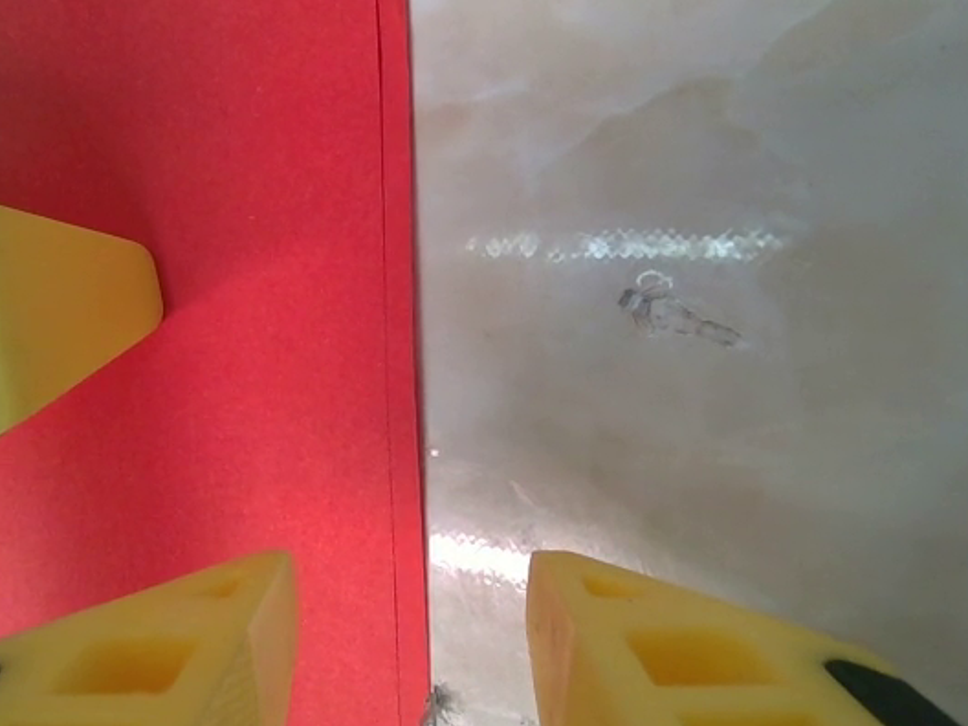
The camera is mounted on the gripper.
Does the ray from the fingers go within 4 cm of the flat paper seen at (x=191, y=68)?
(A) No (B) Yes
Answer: A
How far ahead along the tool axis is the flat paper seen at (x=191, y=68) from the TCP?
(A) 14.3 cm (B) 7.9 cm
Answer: B
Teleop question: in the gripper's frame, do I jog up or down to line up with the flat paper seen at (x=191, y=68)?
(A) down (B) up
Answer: B
